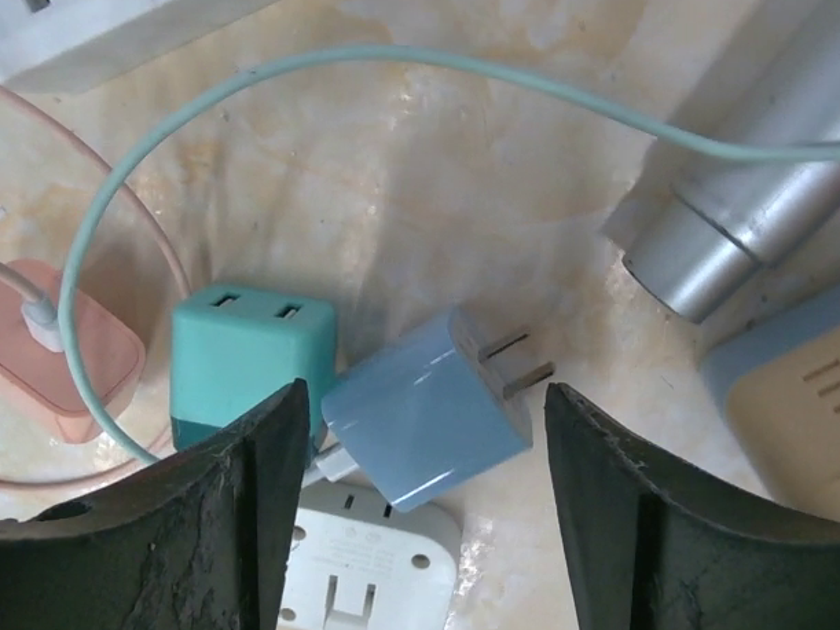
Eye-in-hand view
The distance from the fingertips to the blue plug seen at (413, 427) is 0.011 m.
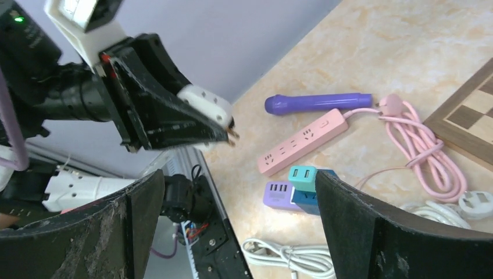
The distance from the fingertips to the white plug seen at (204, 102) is 0.115 m.
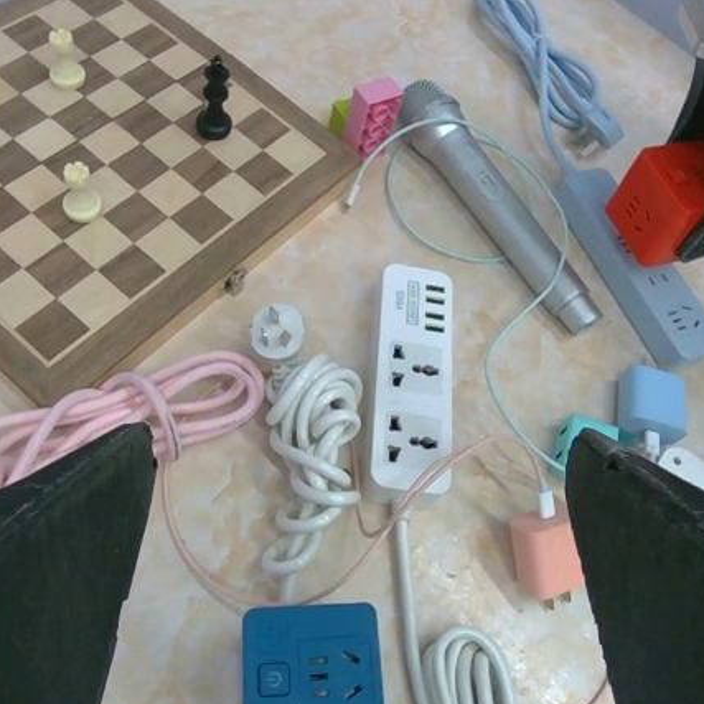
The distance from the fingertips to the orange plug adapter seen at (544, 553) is 0.290 m.
